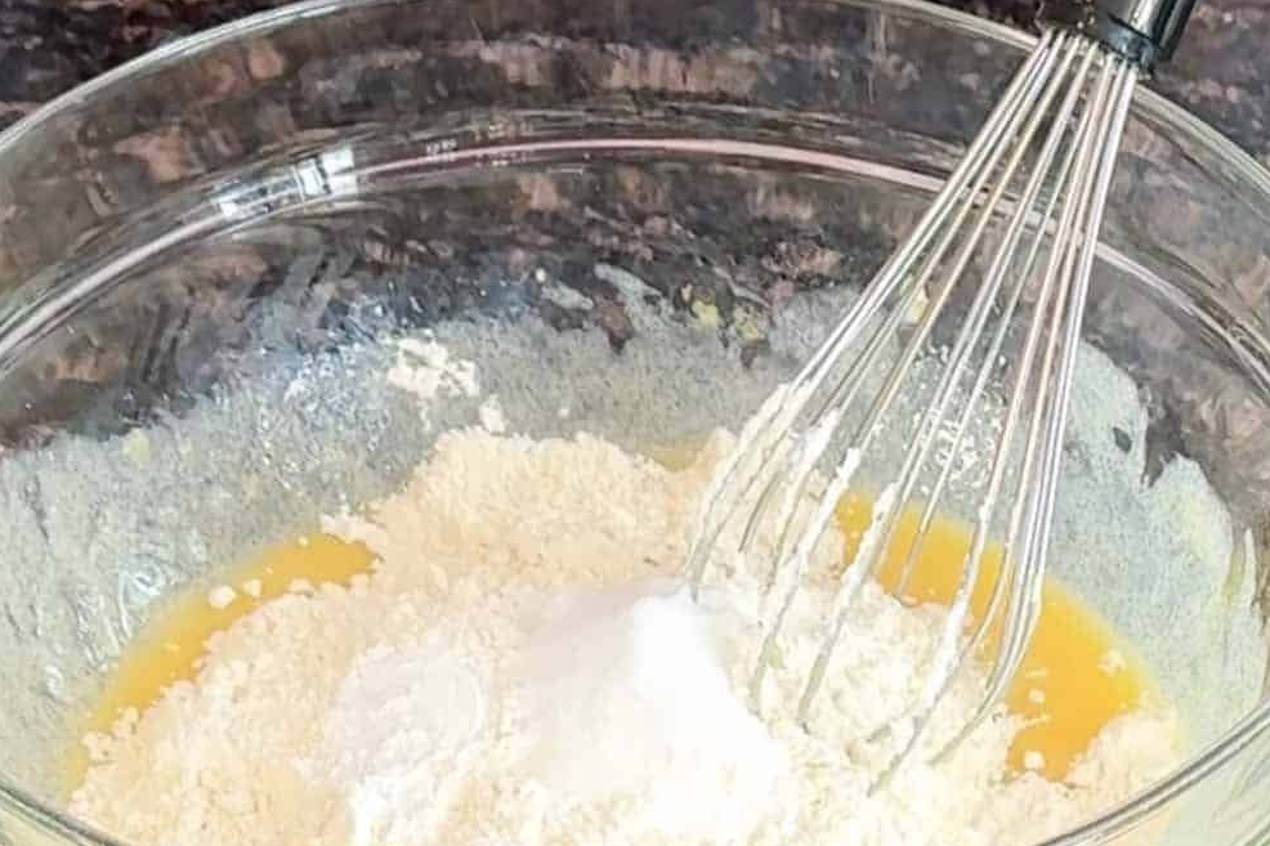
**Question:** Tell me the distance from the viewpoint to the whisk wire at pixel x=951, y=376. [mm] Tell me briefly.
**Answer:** Close to 511 millimetres.

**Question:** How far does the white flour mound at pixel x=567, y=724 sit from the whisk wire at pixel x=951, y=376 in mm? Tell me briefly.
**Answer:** I get 82 millimetres.

